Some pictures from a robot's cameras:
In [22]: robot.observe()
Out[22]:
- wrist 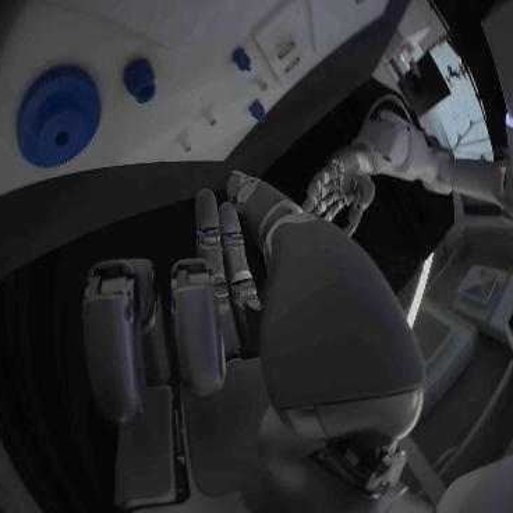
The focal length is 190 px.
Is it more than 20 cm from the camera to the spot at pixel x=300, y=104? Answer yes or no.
Yes
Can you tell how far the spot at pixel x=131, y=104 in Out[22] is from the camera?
From where the picture was taken, the spot at pixel x=131, y=104 in Out[22] is about 11.4 cm away.
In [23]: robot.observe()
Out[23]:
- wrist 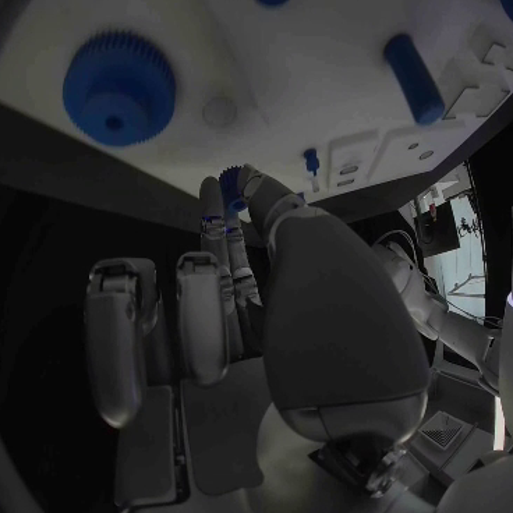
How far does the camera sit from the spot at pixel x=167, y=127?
The camera is separated from the spot at pixel x=167, y=127 by 10.8 cm.
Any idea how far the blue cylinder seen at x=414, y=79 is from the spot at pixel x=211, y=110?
The actual distance between the blue cylinder seen at x=414, y=79 and the spot at pixel x=211, y=110 is close to 11.6 cm.
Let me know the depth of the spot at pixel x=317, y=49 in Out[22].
The distance between the camera and the spot at pixel x=317, y=49 in Out[22] comes out to 19.5 cm.
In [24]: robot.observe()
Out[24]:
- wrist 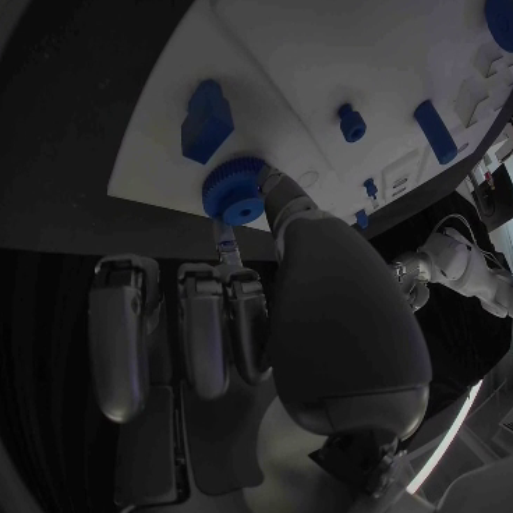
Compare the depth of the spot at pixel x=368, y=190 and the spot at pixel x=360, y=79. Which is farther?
Of the spot at pixel x=368, y=190 and the spot at pixel x=360, y=79, the more remote from the camera is the spot at pixel x=368, y=190.
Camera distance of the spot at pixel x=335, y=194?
The range from the camera to the spot at pixel x=335, y=194 is 21.3 cm.
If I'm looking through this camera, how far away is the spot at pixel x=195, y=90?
Relative to the camera, the spot at pixel x=195, y=90 sits at a depth of 7.2 cm.
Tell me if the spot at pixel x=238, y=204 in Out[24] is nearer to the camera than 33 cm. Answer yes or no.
Yes
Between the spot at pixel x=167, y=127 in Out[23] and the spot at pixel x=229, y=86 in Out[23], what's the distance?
The vector from the spot at pixel x=167, y=127 in Out[23] to the spot at pixel x=229, y=86 in Out[23] has a length of 4.8 cm.
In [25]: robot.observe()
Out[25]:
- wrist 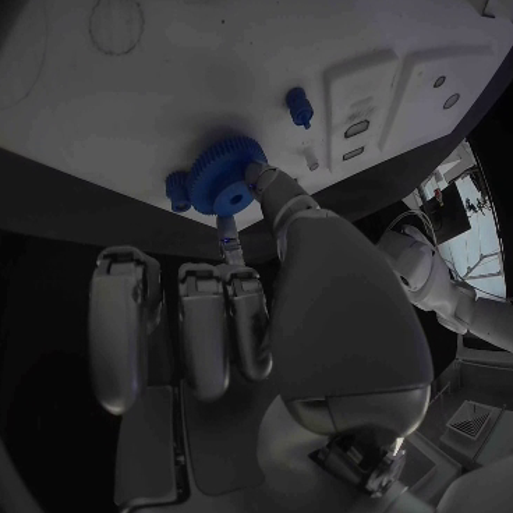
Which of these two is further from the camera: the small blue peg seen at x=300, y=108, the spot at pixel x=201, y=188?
Given the small blue peg seen at x=300, y=108 and the spot at pixel x=201, y=188, the farther one from the lens is the spot at pixel x=201, y=188.
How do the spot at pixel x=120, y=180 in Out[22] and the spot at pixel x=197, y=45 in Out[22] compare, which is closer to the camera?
Looking at the spot at pixel x=120, y=180 in Out[22] and the spot at pixel x=197, y=45 in Out[22], what sits nearer the lens is the spot at pixel x=197, y=45 in Out[22].
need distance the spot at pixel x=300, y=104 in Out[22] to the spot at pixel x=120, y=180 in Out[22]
Going straight from the spot at pixel x=300, y=104 in Out[22] to the spot at pixel x=120, y=180 in Out[22] covers 38.6 cm.
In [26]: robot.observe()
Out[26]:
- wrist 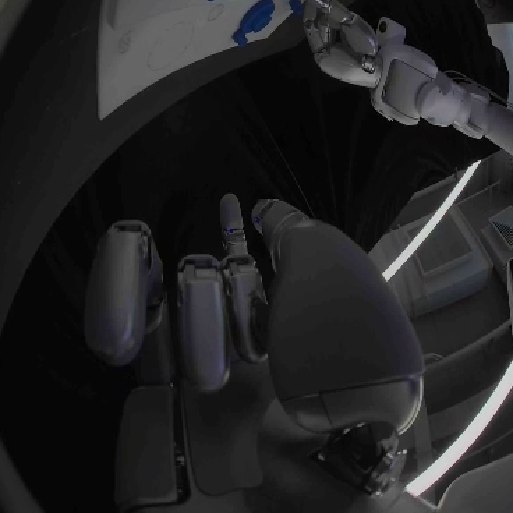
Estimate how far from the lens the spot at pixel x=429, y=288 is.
Looking through the camera, the spot at pixel x=429, y=288 is about 139.1 cm away.
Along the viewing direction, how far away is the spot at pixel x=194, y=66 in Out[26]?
The z-distance from the camera to the spot at pixel x=194, y=66 in Out[26] is 23.3 cm.
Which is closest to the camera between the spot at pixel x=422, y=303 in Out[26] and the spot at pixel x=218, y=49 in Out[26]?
From the camera's viewpoint, the closer of the spot at pixel x=422, y=303 in Out[26] and the spot at pixel x=218, y=49 in Out[26] is the spot at pixel x=218, y=49 in Out[26].
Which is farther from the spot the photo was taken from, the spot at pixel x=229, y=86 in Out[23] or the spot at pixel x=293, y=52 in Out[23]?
Of the pair the spot at pixel x=229, y=86 in Out[23] and the spot at pixel x=293, y=52 in Out[23], the one farther out is the spot at pixel x=229, y=86 in Out[23].
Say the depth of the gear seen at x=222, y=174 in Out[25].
The distance from the camera to the gear seen at x=222, y=174 in Out[25] is 12.5 cm.
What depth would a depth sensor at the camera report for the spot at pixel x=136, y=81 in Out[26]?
The camera depth at the spot at pixel x=136, y=81 in Out[26] is 15.4 cm.
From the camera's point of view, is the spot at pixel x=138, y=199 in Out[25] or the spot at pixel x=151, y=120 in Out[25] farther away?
Checking the spot at pixel x=151, y=120 in Out[25] against the spot at pixel x=138, y=199 in Out[25], the farther from the camera turns out to be the spot at pixel x=138, y=199 in Out[25].
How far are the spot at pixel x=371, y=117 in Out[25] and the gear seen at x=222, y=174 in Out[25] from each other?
From the spot at pixel x=371, y=117 in Out[25] to the gear seen at x=222, y=174 in Out[25] it is 12.9 cm.
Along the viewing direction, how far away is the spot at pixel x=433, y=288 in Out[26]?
The spot at pixel x=433, y=288 in Out[26] is at a depth of 137.8 cm.
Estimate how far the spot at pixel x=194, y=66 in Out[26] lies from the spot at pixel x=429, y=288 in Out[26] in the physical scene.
Taking depth into account, the spot at pixel x=429, y=288 in Out[26] and the spot at pixel x=194, y=66 in Out[26] are 226.6 cm apart.
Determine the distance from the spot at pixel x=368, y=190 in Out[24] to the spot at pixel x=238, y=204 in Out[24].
distance from the spot at pixel x=368, y=190 in Out[24] to the spot at pixel x=238, y=204 in Out[24] is roughly 17.0 cm
